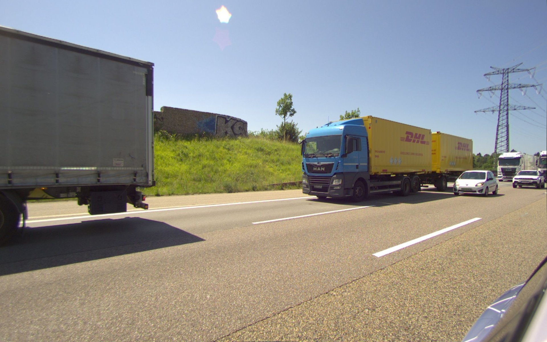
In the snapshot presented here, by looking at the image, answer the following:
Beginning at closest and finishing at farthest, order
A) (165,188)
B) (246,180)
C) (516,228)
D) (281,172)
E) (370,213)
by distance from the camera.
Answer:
(516,228) < (370,213) < (165,188) < (246,180) < (281,172)

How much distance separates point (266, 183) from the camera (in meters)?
22.6

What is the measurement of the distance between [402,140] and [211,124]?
18051 millimetres

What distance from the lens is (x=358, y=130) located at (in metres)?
12.9

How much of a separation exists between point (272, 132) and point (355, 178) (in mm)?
30946

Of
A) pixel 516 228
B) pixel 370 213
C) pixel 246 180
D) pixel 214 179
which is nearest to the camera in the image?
pixel 516 228

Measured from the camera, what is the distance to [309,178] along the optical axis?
44.2 ft

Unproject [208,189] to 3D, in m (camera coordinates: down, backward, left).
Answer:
(1.43, -19.09, 4.17)

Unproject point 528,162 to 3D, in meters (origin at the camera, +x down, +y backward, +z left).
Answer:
(-0.67, -37.40, -34.25)

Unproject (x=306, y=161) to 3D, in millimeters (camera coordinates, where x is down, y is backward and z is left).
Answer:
(-297, -13588, -1738)

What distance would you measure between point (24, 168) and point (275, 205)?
7899 mm

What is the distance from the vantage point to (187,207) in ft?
36.0

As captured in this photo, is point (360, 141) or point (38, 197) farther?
point (360, 141)

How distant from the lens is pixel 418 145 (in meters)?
16.8

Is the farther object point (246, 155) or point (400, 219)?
point (246, 155)

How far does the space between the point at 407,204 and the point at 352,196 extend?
88.6 inches

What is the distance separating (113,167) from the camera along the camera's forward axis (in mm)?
6358

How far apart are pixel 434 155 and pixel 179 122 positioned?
2083cm

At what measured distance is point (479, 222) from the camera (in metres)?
7.86

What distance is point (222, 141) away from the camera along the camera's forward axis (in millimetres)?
26724

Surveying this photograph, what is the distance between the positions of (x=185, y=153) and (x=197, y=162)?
1485mm

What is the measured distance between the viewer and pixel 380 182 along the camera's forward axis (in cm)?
1406

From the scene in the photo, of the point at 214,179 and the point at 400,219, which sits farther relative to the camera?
the point at 214,179
